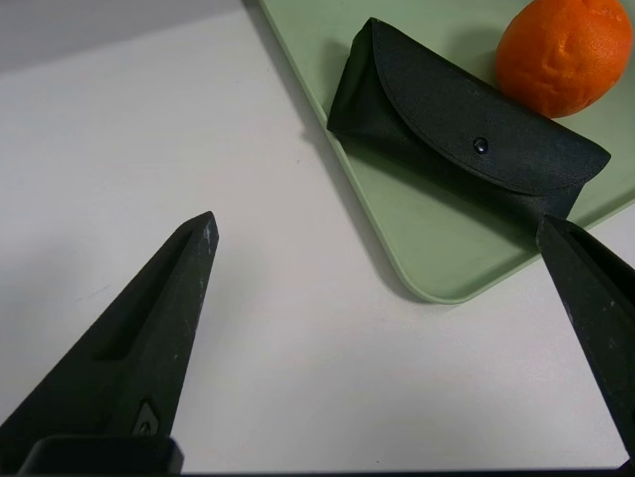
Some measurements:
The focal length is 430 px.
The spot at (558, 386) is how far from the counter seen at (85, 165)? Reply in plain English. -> approx 30.7 cm
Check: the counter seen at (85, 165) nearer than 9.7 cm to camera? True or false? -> false
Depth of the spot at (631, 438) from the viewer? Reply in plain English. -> Maybe 8.1 cm.
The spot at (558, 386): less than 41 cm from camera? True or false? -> true
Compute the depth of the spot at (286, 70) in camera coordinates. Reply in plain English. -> It's roughly 27.3 cm from the lens.
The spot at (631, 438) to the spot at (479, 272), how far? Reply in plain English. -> 18.8 cm or so.
